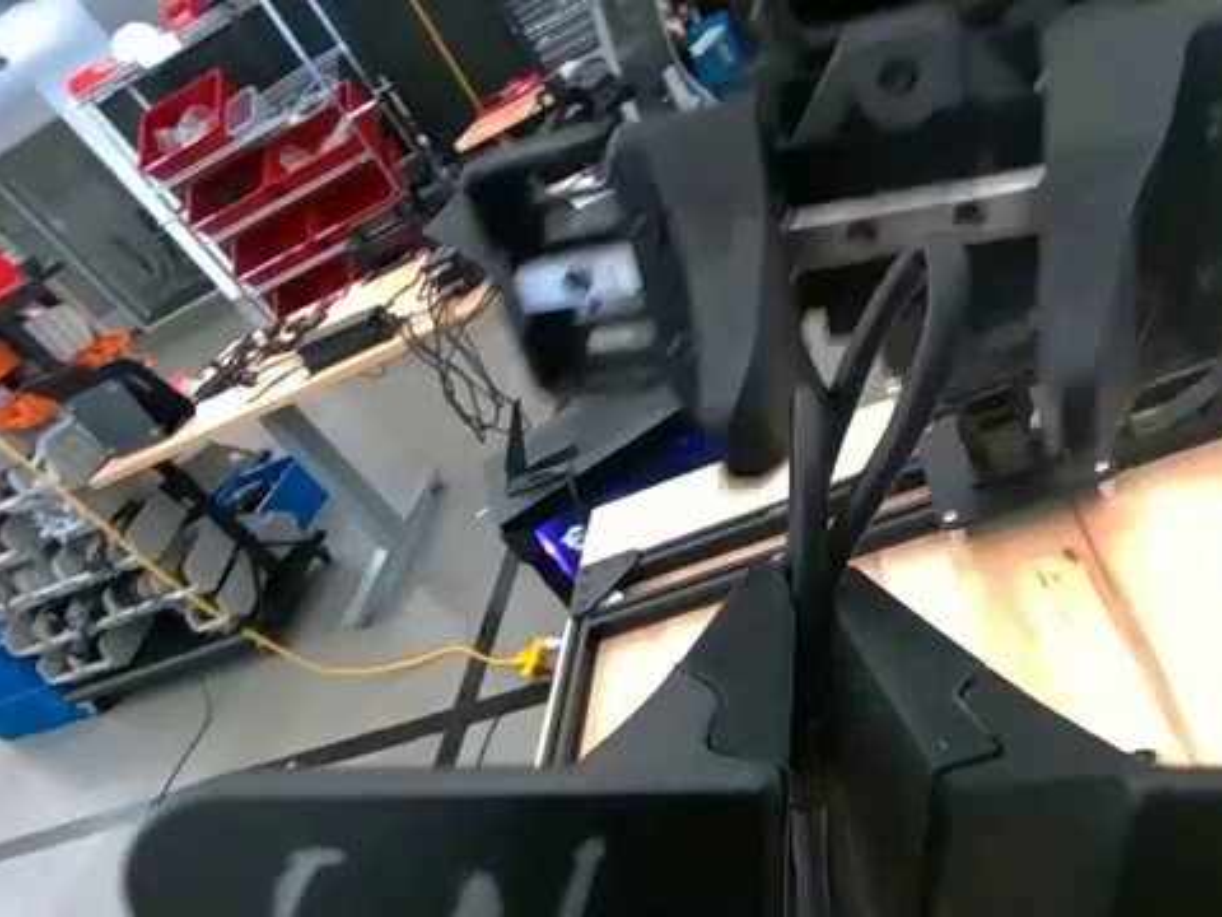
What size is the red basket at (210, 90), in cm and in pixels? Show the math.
Real size ≈ 55.7 cm
Opposite edges: (140, 156), (229, 100)
Size in the image = √((229 − 140)² + (156 − 100)²) = 105 px
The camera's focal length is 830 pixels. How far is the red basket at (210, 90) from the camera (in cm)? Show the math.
Depth = focal length × real size ÷ size in the image = 830 × 55.7 ÷ 105 = 440.3 cm
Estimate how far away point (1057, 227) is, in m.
0.107
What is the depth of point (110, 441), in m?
2.314
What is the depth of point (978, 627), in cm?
53.9
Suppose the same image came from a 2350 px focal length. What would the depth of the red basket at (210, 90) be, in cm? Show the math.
Depth = focal length × real size ÷ size in the image = 2350 × 55.7 ÷ 105 = 1246.6 cm
